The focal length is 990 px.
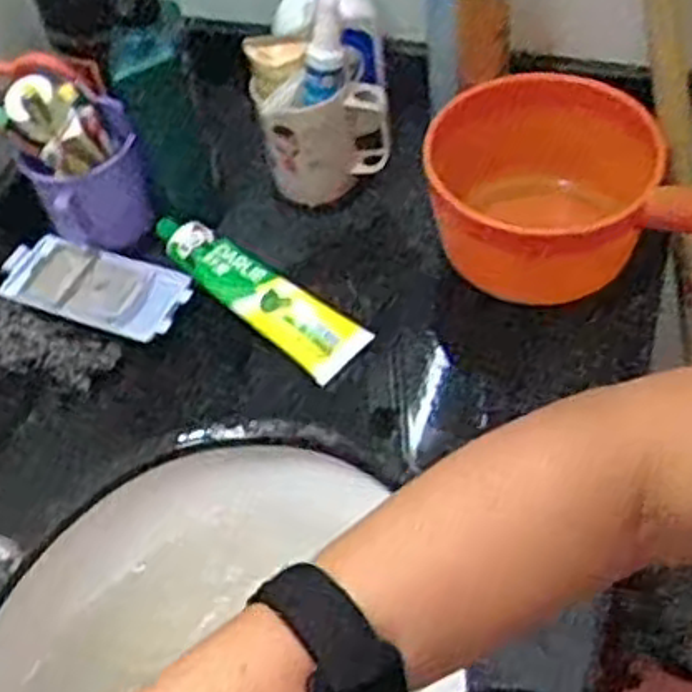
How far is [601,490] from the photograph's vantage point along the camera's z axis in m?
0.359

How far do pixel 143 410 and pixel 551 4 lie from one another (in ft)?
1.494

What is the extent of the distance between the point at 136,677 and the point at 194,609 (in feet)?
0.242

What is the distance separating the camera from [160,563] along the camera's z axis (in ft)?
2.417

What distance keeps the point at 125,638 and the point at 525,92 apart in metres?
0.507

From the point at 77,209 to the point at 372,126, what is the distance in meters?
0.243

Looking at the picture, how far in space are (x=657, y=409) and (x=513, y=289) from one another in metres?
0.375

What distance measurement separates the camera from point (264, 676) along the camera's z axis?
31.9cm

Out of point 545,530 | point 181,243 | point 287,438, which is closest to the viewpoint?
point 545,530

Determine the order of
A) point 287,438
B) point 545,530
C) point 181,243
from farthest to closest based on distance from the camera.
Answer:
point 181,243
point 287,438
point 545,530

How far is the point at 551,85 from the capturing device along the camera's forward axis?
2.425ft

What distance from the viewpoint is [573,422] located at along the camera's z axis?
1.233 feet

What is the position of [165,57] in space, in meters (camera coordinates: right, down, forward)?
(-0.130, -0.208, 0.726)

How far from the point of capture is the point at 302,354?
0.742 meters

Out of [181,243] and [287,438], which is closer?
[287,438]

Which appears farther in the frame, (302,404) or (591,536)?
(302,404)

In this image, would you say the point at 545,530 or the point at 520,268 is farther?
the point at 520,268

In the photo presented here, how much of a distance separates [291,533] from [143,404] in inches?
5.79

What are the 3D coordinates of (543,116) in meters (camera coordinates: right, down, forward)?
(0.150, -0.174, 0.752)

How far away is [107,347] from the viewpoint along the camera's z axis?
0.750m

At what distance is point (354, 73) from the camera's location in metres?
0.829

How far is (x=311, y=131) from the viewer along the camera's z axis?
78.2cm

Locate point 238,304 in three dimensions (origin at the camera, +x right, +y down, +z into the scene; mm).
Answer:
(-83, -32, 766)
